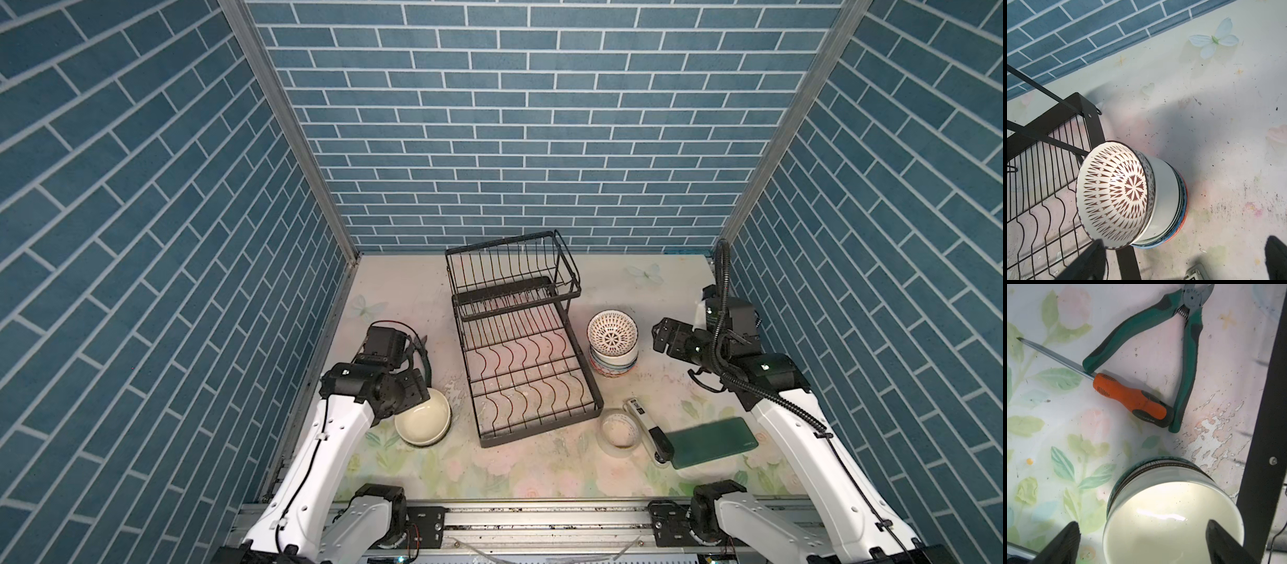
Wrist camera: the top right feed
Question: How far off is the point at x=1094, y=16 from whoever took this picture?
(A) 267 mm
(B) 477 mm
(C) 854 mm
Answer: B

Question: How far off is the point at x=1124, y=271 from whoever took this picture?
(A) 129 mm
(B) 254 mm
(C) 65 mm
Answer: B

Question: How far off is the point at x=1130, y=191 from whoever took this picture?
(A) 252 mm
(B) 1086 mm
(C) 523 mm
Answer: A

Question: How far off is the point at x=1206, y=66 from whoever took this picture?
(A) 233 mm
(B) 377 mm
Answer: B

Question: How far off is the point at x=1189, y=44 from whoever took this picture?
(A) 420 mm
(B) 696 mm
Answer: A

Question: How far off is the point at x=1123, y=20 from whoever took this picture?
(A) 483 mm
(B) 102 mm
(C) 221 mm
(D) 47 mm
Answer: A

